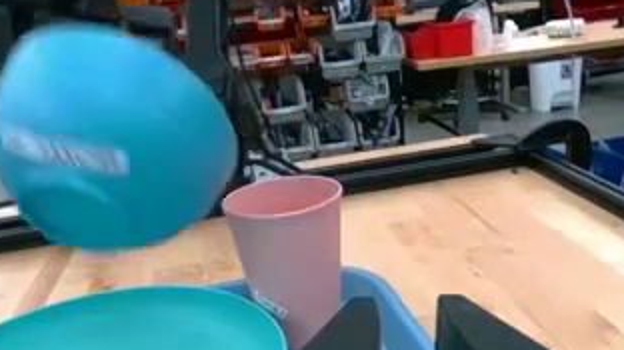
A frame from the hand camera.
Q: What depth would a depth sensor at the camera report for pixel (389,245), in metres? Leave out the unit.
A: 0.623
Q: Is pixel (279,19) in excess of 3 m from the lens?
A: Nope.
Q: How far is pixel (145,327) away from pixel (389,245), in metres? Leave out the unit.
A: 0.253
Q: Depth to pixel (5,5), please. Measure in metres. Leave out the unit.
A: 0.433
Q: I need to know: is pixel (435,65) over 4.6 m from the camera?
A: Nope.
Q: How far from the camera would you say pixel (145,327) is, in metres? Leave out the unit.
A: 0.467
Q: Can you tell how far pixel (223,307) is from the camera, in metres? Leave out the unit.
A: 0.454
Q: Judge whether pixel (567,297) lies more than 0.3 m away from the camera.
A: Yep.
